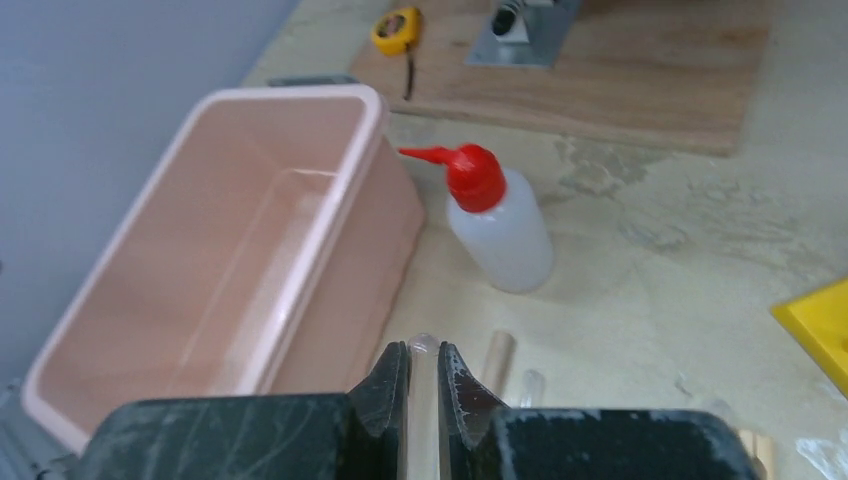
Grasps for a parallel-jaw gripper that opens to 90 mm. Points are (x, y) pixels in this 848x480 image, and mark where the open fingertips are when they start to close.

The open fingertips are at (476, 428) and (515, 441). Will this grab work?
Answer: No

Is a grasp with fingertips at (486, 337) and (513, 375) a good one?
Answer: No

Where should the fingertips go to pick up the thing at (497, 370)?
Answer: [[478, 349], [522, 361]]

